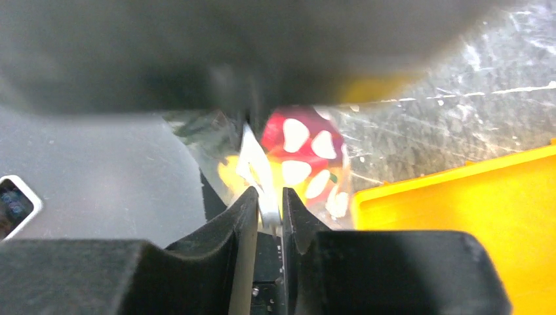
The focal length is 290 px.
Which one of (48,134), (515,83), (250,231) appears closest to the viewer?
(250,231)

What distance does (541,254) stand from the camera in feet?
1.415

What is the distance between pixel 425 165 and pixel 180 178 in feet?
1.244

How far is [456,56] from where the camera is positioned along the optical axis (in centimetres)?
41.3

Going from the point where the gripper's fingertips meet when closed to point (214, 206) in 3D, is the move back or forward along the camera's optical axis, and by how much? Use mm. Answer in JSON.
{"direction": "forward", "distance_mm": 300}

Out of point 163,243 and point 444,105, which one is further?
point 163,243

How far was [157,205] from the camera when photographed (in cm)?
45.5

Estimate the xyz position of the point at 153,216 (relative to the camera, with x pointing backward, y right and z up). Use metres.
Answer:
(-0.457, -0.210, -0.097)

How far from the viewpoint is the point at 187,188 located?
0.449 meters

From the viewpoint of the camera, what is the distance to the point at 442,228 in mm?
435

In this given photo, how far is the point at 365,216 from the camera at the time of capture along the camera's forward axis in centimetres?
44.1

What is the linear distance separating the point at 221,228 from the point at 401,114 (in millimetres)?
400

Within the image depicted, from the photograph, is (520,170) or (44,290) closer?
(44,290)

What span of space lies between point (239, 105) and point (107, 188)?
1.415ft

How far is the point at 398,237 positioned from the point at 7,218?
0.637 m

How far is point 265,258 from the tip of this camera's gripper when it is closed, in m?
0.339

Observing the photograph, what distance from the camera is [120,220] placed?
1.512 feet

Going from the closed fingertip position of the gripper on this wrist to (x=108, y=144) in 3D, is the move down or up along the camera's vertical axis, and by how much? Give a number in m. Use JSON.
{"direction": "up", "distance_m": 0.037}

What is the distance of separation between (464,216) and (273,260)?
0.304 meters

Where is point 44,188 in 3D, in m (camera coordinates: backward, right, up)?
(-0.463, -0.393, -0.053)

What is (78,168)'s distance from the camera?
1.497 feet

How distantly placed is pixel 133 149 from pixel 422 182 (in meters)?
0.429

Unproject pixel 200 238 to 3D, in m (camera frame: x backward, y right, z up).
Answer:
(-0.079, -0.023, -0.023)

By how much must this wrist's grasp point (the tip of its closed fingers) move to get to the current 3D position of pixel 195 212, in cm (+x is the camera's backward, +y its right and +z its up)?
(-30.3, -13.4, -7.1)

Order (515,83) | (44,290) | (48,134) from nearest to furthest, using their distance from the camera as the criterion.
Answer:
1. (44,290)
2. (515,83)
3. (48,134)

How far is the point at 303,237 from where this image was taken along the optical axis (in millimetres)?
79

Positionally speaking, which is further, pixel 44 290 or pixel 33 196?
pixel 33 196
